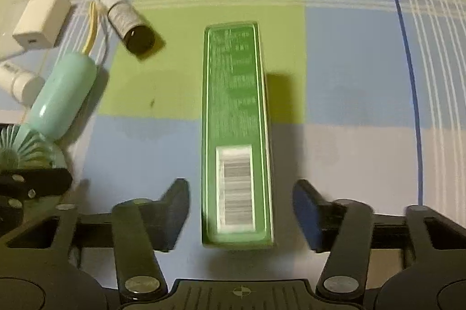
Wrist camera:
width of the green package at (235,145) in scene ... 2.6 centimeters
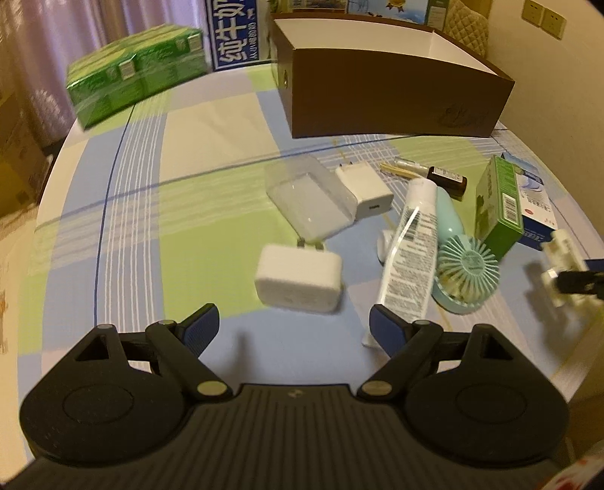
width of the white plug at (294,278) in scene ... 5.5 centimeters
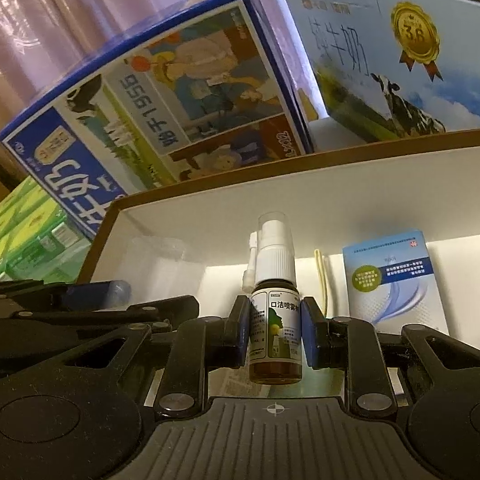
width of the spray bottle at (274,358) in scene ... 2.0 centimeters
